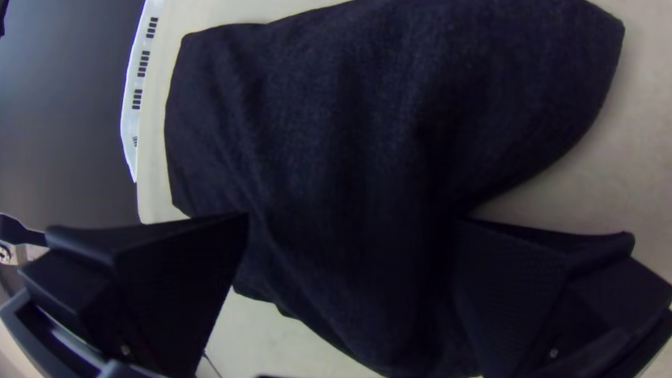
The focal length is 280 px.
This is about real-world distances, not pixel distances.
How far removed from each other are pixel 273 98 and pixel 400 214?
0.267ft

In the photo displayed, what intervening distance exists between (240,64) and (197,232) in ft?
0.362

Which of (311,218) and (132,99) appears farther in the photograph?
(132,99)

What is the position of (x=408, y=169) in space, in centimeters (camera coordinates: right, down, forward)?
(2.4, -0.6, 9.1)

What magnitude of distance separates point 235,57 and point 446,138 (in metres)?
0.129

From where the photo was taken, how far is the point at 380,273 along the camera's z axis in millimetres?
101

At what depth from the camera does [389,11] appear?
9.2 cm

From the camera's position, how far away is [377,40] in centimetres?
9.6

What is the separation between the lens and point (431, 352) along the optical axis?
105 millimetres

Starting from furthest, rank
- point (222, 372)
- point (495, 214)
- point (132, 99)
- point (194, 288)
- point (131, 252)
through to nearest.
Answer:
point (132, 99) → point (222, 372) → point (495, 214) → point (194, 288) → point (131, 252)

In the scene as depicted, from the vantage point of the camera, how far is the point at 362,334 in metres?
0.108

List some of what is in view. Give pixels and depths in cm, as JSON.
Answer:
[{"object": "soft-creased shirt", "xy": [342, 118], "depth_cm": 10.6}]

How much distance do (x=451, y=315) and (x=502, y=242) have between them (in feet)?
0.161

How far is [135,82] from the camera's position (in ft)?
2.528

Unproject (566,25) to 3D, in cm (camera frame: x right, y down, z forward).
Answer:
(8.2, -5.3, 5.9)

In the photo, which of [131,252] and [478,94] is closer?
[131,252]

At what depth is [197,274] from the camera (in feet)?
0.234

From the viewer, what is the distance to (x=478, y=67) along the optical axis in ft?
0.245
